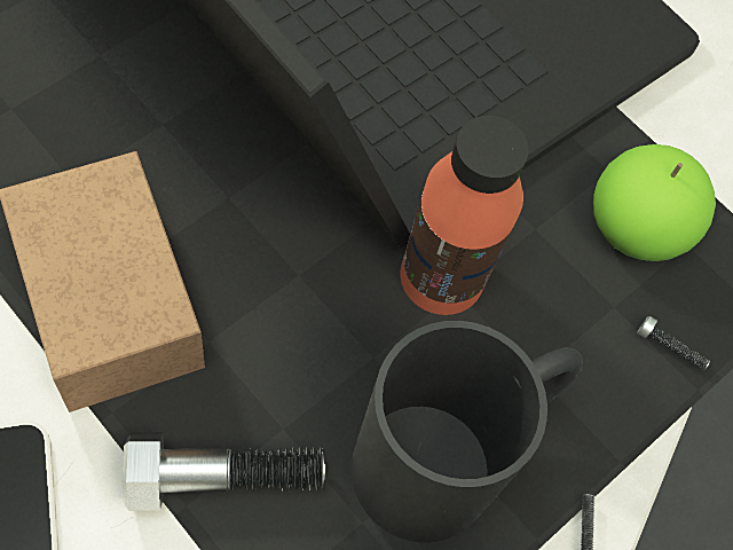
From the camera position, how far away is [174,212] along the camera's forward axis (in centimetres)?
55.3

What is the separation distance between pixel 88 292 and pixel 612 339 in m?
0.261

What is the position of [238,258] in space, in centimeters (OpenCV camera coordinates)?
(-6.6, -0.9, 54.5)

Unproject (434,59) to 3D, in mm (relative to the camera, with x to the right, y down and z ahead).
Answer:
(38, -120, 595)

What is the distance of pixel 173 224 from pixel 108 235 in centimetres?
6.3

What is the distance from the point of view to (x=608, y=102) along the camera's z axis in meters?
0.596

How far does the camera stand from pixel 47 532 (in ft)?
1.547

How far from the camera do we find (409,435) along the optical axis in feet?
1.673

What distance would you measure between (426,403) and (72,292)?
0.572 feet

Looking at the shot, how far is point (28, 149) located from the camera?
560 mm

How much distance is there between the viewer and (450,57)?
23.49 inches

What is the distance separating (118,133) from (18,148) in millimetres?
53

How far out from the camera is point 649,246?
534 millimetres

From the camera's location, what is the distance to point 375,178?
1.467ft

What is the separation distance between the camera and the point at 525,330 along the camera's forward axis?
54.4cm

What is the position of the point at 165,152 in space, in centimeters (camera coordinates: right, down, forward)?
(-10.8, -6.5, 56.7)

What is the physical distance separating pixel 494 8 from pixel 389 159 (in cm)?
12.2
